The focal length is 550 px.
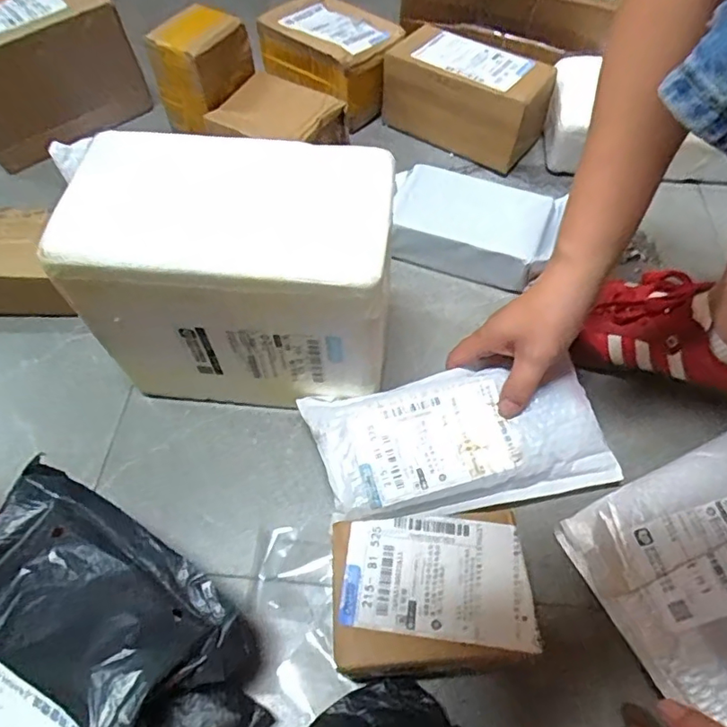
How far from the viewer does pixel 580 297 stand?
1.355ft

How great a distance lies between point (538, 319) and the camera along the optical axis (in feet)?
1.398

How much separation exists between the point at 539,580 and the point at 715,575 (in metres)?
0.130

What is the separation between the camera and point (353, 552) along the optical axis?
0.368 m

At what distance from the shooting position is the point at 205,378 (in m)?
0.478

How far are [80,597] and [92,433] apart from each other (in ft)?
0.673

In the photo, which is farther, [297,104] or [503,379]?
[297,104]

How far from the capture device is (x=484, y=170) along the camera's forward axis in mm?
703

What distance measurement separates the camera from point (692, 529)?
429 millimetres

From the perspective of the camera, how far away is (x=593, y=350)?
520mm

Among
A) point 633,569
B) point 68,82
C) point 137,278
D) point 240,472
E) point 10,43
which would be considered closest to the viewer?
point 137,278

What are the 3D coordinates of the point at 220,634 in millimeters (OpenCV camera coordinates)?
(-87, 165, 333)

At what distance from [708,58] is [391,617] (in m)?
0.337

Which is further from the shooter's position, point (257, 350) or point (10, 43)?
point (10, 43)

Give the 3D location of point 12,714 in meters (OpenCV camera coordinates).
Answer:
(-0.192, 0.192, 0.298)

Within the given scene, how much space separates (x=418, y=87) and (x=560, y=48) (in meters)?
0.231

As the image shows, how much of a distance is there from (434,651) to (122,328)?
1.043ft

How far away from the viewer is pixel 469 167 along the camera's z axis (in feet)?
2.331

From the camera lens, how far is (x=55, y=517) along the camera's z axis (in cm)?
36.2

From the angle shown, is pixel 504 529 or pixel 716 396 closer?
pixel 504 529

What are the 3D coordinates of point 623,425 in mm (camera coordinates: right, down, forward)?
(241, 58, 506)

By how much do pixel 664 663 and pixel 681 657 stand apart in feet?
0.042

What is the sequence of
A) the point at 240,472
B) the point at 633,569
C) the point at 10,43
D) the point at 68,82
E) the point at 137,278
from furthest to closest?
the point at 68,82, the point at 10,43, the point at 240,472, the point at 633,569, the point at 137,278
